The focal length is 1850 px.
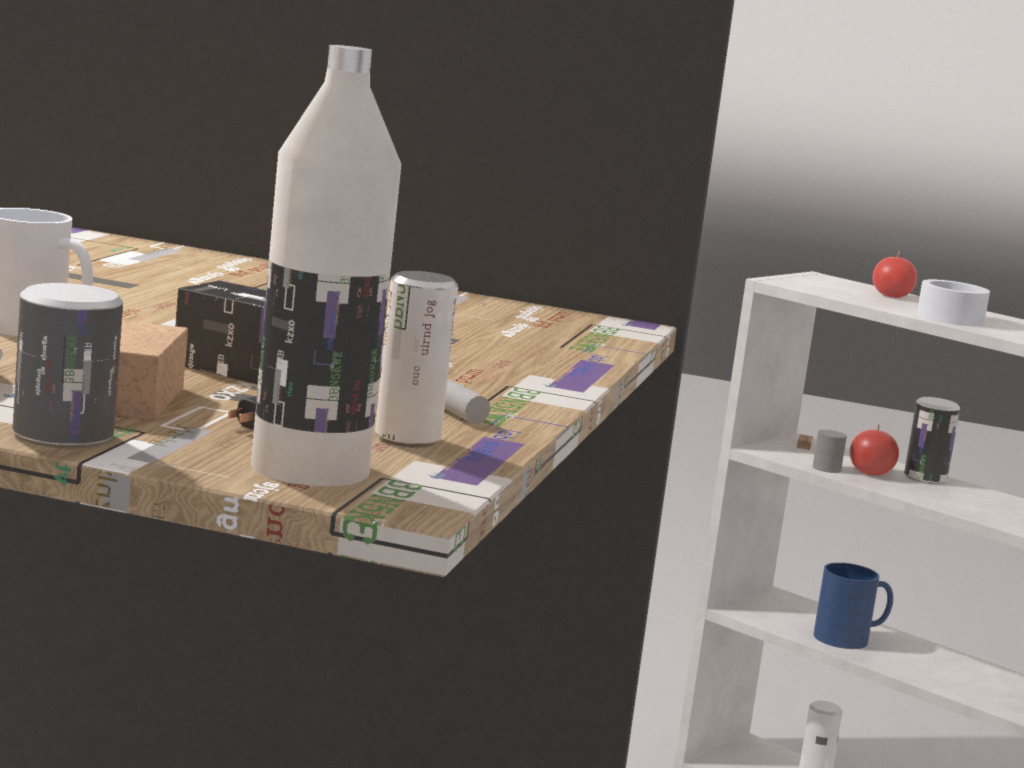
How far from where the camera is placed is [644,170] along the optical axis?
6.807ft

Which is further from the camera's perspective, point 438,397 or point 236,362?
point 236,362

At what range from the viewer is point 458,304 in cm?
207.9

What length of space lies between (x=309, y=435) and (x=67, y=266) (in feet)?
1.577

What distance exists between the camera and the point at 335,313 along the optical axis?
4.301 ft

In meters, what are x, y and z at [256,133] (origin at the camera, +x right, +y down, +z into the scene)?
(-0.301, -0.296, 2.186)

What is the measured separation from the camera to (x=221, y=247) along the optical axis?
2.226m

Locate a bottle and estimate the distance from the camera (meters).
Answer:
(327, 284), 1.305 meters

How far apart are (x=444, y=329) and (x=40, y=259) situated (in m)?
0.438

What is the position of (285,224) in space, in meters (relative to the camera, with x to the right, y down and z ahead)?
(-0.160, -0.113, 1.309)

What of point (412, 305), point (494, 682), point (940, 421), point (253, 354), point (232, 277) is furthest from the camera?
point (940, 421)

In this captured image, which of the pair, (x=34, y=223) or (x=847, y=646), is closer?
(x=34, y=223)

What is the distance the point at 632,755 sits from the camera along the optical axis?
3.054 meters

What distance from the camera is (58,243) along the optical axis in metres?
1.681

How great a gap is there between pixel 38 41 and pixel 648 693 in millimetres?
1668

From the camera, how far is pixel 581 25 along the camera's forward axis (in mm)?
2062

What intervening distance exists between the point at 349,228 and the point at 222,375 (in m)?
0.370

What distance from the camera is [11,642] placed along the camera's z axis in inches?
94.82
